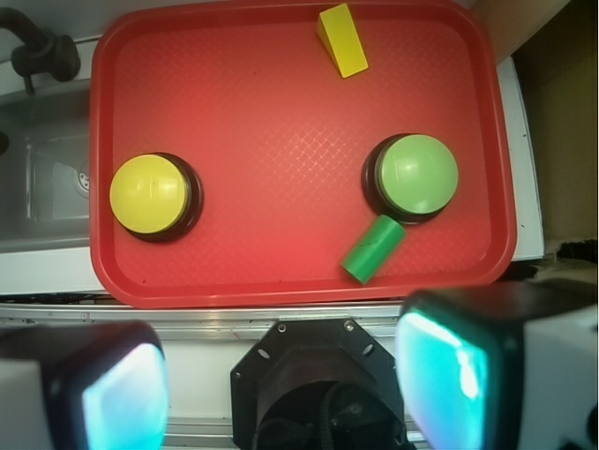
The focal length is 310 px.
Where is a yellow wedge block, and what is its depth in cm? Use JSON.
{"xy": [343, 39], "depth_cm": 30.2}
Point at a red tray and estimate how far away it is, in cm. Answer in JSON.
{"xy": [263, 123], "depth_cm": 31.0}
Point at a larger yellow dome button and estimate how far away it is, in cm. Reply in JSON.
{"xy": [151, 194], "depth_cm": 27.3}
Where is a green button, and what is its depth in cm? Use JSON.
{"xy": [416, 174], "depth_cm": 27.2}
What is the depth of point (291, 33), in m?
0.32
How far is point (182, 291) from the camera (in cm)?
29.5
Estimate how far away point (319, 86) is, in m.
0.31
